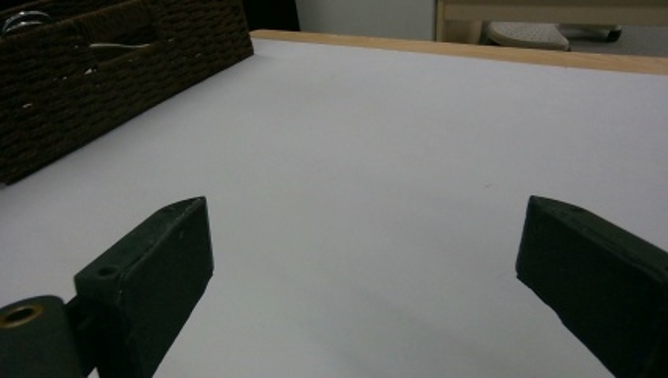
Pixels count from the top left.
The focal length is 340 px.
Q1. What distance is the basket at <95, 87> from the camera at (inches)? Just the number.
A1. 15.1

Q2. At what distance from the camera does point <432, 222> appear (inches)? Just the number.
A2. 9.1

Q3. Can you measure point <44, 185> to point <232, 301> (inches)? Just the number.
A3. 10.9

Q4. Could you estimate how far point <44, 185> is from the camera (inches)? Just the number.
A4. 13.6

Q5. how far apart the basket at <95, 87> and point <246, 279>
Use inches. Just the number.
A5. 12.6

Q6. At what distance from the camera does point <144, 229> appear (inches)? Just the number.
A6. 3.1

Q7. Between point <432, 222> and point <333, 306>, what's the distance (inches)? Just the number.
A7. 3.5

